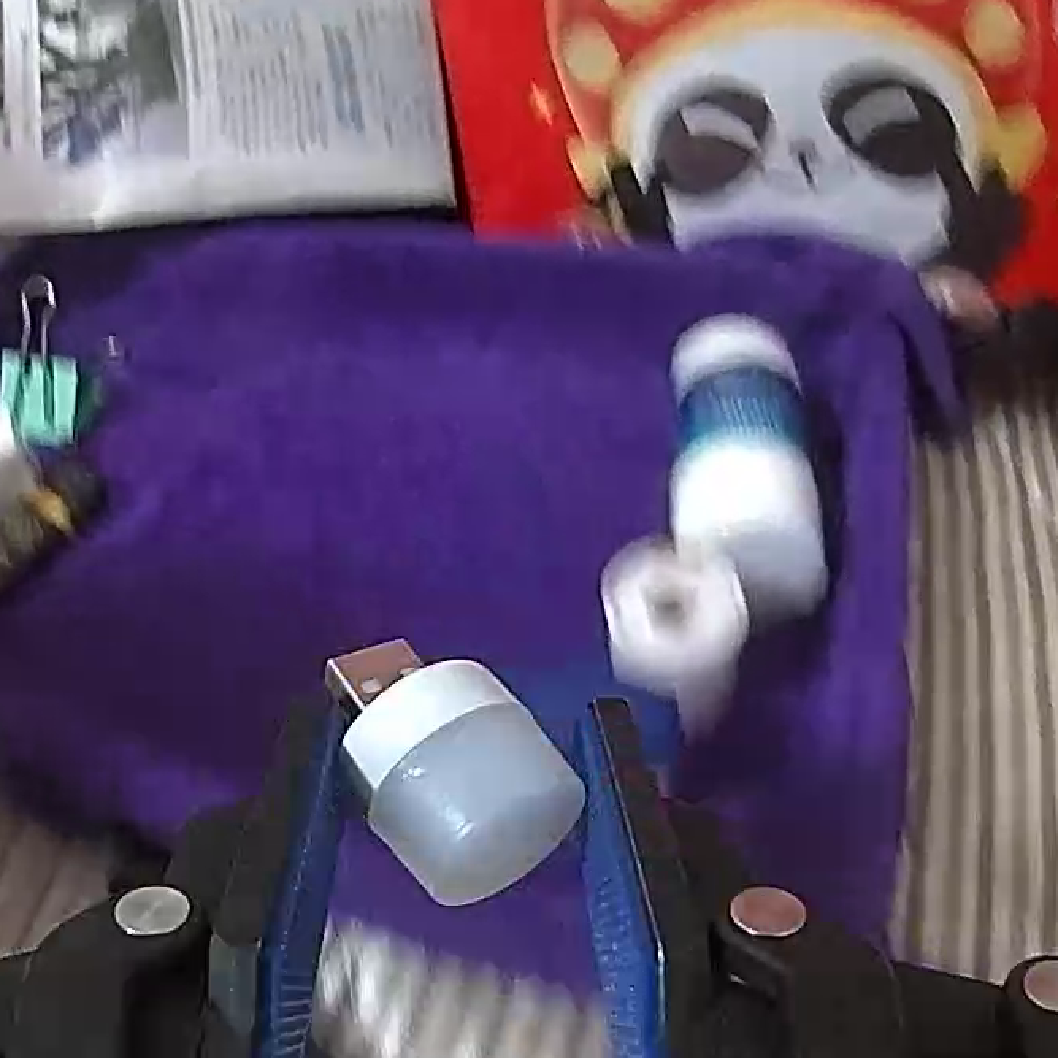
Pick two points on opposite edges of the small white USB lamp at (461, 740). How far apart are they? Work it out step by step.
Actual span ≈ 2.2 cm
Opposite edges: (368, 815), (515, 699)
Span in the image = √((515 - 368)² + (815 - 699)²) = 187 px
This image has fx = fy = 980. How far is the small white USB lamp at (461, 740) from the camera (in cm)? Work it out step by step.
Distance = focal length × actual span / span in the image = 980 × 2.2 / 187 = 11.5 cm
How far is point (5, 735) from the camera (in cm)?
19.4
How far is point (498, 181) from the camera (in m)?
0.314
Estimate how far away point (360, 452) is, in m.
0.294
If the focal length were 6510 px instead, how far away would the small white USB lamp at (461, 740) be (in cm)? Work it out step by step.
Distance = focal length × actual span / span in the image = 6510 × 2.2 / 187 = 76.6 cm
